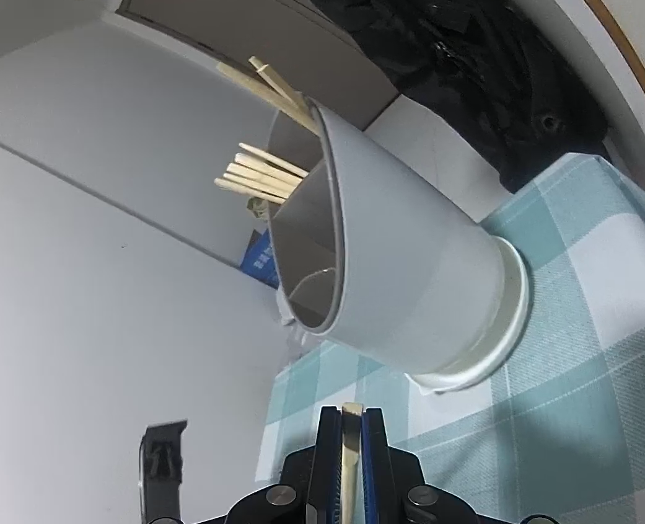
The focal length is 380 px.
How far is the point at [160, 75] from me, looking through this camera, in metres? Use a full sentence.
The range from the camera to the point at [160, 75] is 1.989 m.
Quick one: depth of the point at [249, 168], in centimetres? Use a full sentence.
Relative to the camera, the point at [249, 168] sits at a depth of 26.4 cm.
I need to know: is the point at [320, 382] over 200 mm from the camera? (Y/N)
Y
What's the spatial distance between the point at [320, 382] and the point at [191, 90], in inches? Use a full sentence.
The estimated distance from the point at [191, 90] to the point at [320, 382] is 86.1 in.
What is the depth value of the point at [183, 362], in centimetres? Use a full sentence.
Looking through the camera, the point at [183, 362] is about 120.7 cm away.
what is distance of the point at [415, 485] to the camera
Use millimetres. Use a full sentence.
From the lens, the point at [415, 485] is about 73 mm away.
